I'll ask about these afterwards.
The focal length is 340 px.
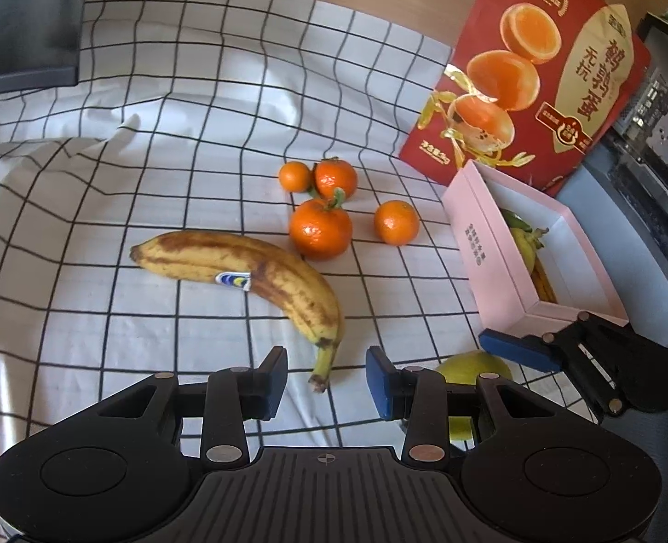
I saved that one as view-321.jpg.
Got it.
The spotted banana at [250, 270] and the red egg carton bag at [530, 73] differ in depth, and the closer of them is the spotted banana.
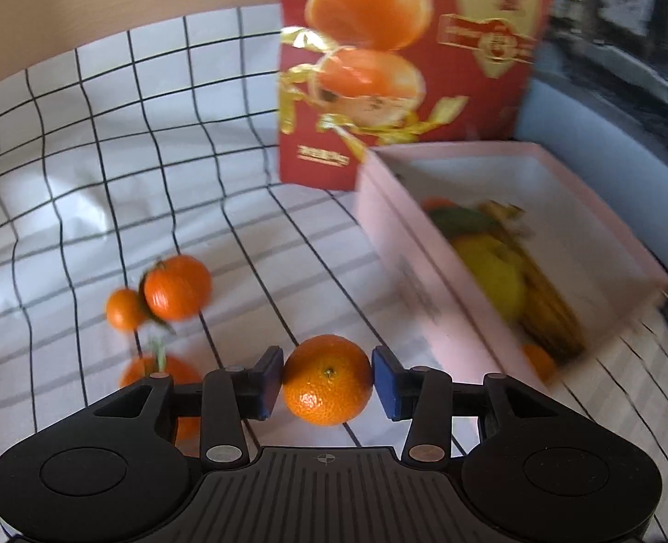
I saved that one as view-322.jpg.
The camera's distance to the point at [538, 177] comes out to 299 mm.
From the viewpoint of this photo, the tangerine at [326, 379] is 130 mm away.
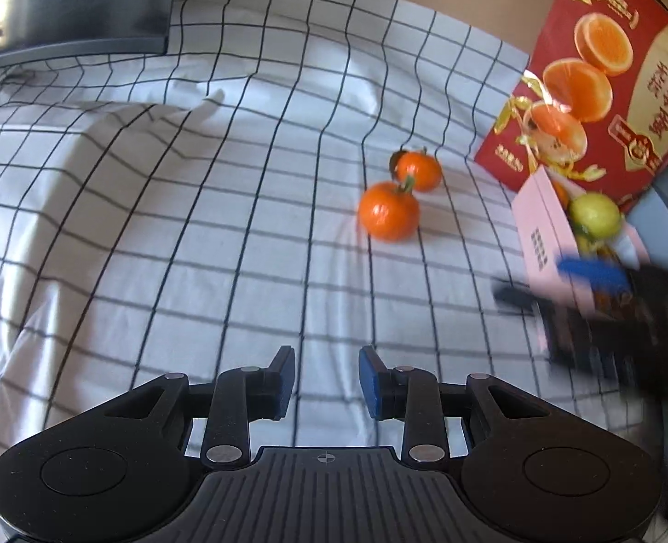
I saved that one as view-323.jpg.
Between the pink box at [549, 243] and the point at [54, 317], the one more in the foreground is the point at [54, 317].
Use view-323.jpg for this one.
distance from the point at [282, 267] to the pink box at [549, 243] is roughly 247 mm
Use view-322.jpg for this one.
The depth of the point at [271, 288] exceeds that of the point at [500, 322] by 91 mm.
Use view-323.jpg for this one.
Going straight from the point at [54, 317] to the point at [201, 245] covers 117 mm.
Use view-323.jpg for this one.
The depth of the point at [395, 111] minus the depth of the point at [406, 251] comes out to 69 mm.
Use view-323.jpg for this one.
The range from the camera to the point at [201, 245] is 233 mm.
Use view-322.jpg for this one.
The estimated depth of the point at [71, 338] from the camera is 190 mm.
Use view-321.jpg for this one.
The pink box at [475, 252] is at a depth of 322 mm.
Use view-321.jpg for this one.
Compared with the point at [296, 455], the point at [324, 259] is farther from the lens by 216 mm.
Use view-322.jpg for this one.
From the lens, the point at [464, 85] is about 243 mm away.
